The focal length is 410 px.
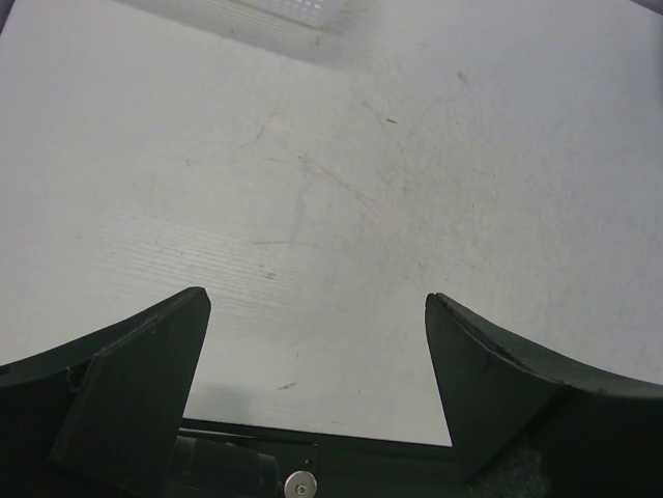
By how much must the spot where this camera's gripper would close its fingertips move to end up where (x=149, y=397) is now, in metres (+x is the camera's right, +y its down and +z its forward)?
(-0.041, 0.020, -0.046)

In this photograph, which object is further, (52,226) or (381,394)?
(381,394)

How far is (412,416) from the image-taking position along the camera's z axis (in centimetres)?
41.2

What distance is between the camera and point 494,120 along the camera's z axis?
519 millimetres

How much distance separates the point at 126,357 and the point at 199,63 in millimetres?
404

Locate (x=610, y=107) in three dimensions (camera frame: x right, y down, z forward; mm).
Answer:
(412, -214, 589)

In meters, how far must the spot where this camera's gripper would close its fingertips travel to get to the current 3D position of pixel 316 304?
0.259

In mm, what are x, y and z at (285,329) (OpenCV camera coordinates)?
(-42, 73, 392)

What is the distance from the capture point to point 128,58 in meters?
0.399

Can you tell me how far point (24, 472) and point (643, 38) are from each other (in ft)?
2.898

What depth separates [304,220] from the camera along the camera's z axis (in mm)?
419

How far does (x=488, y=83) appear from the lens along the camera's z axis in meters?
0.529

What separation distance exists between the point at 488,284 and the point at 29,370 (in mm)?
461

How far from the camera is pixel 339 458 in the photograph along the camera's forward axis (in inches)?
15.08

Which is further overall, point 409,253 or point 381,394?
point 409,253

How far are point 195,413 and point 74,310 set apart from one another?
0.446 feet

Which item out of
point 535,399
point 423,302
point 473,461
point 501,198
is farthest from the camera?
point 501,198

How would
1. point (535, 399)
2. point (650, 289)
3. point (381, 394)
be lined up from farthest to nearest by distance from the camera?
point (650, 289)
point (381, 394)
point (535, 399)

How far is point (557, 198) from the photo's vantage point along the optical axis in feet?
1.722

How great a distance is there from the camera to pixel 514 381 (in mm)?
78

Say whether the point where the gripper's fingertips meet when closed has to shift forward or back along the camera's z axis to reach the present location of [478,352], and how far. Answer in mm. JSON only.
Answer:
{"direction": "back", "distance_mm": 53}

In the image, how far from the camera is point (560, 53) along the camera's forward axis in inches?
22.89

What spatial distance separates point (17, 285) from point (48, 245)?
0.040 meters

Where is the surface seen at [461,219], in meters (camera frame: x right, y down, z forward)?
(0.154, -0.040, 0.475)

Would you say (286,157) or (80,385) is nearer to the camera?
(80,385)

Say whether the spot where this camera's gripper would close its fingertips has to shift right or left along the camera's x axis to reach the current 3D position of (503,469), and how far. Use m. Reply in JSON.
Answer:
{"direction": "right", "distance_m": 0.041}

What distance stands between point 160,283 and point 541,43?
59.7 cm
